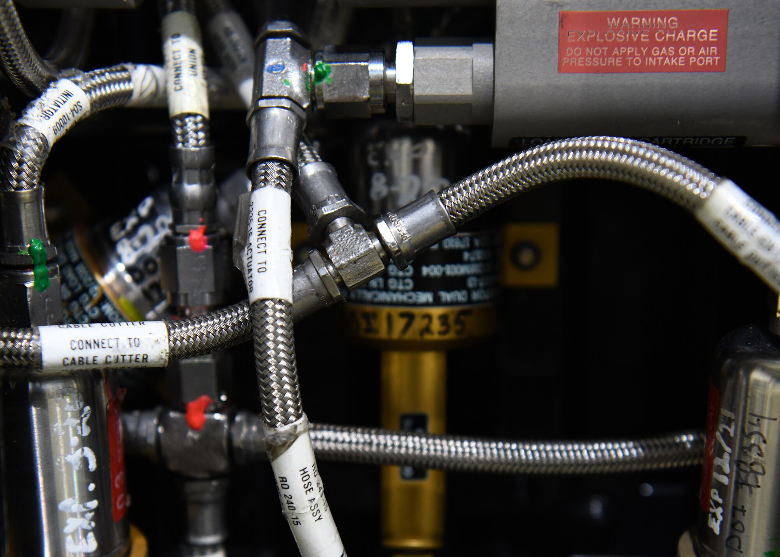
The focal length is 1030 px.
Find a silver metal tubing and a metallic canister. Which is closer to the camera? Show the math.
Silver metal tubing: pixel (579, 164), depth ≈ 30.1 cm
Metallic canister: pixel (419, 322), depth ≈ 35.4 cm
Comparison: 30.1 < 35.4
Closer to the camera: silver metal tubing
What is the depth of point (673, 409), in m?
0.41
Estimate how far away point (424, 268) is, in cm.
35.1
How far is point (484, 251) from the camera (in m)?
0.36
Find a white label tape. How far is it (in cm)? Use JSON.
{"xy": [305, 498], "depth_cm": 29.4}
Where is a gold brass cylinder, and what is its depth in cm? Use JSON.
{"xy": [409, 483], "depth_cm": 37.6}
